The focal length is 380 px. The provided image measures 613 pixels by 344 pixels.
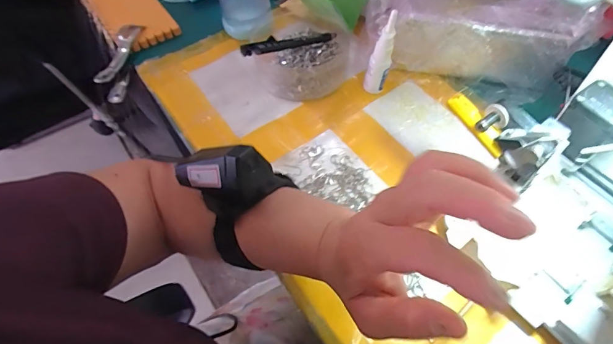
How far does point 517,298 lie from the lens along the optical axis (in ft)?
0.971

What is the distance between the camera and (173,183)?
0.330 metres

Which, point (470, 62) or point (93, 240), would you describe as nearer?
point (93, 240)

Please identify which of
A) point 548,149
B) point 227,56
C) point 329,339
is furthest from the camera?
point 227,56

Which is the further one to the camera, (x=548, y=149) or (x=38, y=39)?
(x=38, y=39)

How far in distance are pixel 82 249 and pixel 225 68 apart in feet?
1.065

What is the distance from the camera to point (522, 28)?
16.01 inches

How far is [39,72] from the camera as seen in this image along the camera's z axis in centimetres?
100.0

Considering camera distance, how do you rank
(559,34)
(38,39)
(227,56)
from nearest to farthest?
1. (559,34)
2. (227,56)
3. (38,39)

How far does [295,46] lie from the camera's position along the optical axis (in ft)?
1.559

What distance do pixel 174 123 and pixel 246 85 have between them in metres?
0.100

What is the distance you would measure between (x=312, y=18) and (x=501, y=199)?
488 mm

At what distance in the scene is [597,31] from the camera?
38.7 centimetres

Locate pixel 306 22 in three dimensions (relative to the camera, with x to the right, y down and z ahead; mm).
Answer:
(1, -222, 563)

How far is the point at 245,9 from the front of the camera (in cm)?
56.5

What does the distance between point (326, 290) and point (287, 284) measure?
0.037 metres

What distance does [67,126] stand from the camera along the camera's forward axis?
1127 mm

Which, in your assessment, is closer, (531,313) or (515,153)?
(515,153)

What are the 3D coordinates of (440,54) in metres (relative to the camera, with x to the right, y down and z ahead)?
(0.159, -0.139, 0.434)

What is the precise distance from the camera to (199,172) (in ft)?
0.890

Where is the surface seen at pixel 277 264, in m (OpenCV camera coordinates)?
(-0.020, 0.067, 0.278)

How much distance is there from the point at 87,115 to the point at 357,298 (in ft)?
3.694

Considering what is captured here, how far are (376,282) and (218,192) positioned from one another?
0.133 metres
